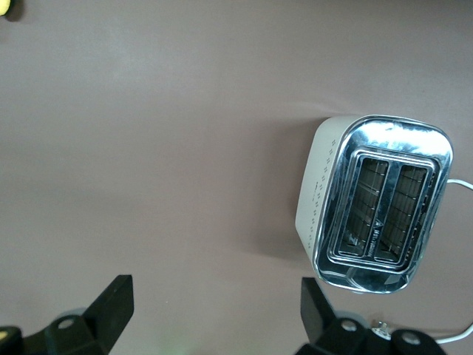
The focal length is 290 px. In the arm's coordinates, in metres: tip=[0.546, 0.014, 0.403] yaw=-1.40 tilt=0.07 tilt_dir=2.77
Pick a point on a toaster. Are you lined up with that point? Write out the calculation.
Toaster: at (377, 171)
Going straight down, the gripper lands at: (238, 172)
Offset right in the image ≈ 0.195 m
Offset up in the image ≈ 0.024 m
Image right, in the arm's axes = (cos(yaw), sin(yaw)) = (cos(-1.40), sin(-1.40)) = (0.170, -0.985)
Image up, in the arm's axes = (-sin(yaw), cos(yaw)) = (0.985, 0.170)
Move = offset right × image right + offset up × image up = 0.195 × (0.170, -0.985) + 0.024 × (0.985, 0.170) = (0.057, -0.188) m
Goal = tip + move = (0.546, 0.014) + (0.057, -0.188) = (0.603, -0.174) m
Distance to move = √(0.057² + (-0.188)²) = 0.196 m
Lined up (within 0.02 m)? 0.196 ≥ 0.02, so no
